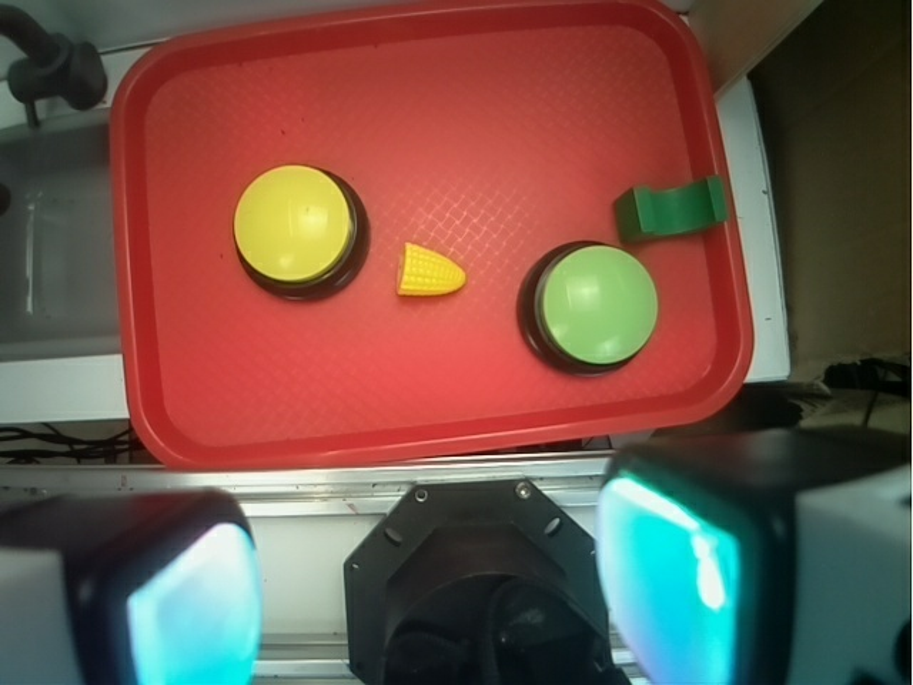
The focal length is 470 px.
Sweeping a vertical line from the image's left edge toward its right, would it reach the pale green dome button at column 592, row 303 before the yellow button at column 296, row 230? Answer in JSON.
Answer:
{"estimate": "no"}
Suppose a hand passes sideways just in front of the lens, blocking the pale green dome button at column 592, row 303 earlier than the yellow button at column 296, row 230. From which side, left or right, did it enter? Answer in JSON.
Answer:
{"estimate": "right"}
